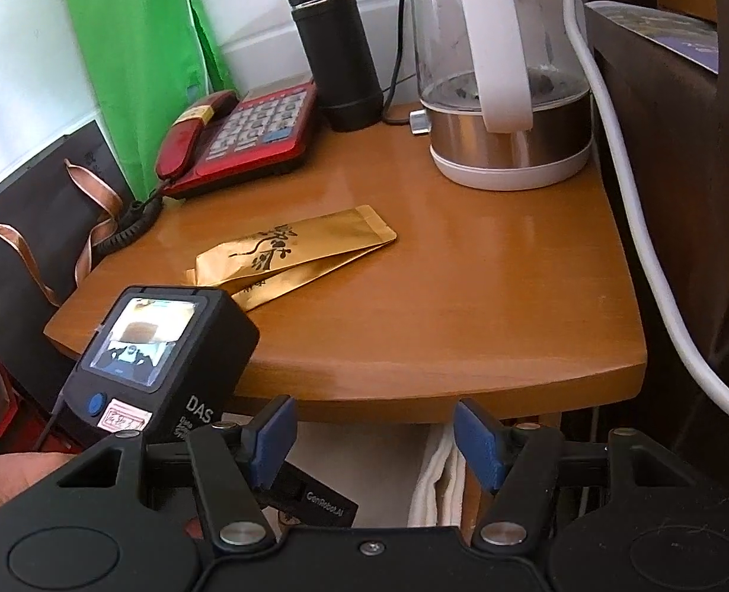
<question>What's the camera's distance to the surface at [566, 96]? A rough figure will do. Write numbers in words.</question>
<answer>Ten inches.</answer>
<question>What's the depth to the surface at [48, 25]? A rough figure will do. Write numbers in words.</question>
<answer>Twenty-one inches.</answer>
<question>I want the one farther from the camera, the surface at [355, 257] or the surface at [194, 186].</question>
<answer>The surface at [194, 186].</answer>
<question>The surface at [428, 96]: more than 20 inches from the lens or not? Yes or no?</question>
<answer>No.</answer>
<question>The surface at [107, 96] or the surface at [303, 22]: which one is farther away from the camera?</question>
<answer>The surface at [107, 96].</answer>
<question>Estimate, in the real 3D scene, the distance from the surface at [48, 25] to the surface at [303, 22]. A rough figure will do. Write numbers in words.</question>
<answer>Twenty-one inches.</answer>
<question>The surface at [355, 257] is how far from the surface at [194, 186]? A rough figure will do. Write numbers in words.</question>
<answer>Ten inches.</answer>
